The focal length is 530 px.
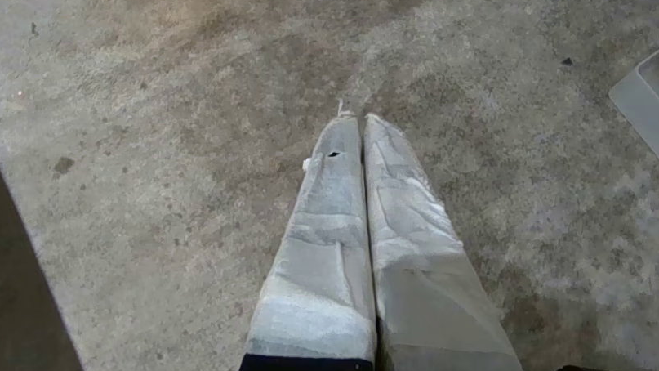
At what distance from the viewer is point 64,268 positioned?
61.9 cm

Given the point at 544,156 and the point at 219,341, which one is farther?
the point at 544,156

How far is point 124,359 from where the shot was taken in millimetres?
607

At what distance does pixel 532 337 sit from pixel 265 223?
0.355 metres

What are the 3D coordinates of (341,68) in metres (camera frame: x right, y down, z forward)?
(0.017, -0.157, 0.706)

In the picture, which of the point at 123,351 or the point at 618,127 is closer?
the point at 123,351

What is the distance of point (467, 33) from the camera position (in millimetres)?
737

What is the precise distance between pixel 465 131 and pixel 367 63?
159 millimetres

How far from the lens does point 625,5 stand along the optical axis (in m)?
0.773

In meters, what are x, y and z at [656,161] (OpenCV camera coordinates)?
(0.442, -0.033, 0.726)

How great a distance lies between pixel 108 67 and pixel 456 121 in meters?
0.464

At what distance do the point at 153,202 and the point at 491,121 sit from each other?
45.1 cm

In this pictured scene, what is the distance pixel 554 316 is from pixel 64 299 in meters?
0.593

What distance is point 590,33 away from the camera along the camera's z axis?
756mm

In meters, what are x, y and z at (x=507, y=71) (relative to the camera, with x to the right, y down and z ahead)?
(0.246, -0.157, 0.731)

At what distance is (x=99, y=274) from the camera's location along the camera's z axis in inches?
24.48

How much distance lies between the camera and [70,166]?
643mm

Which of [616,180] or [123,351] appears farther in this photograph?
[616,180]

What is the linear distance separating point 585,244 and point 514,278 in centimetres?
10.7

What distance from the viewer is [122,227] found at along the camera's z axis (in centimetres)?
63.5

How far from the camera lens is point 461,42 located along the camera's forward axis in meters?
0.733
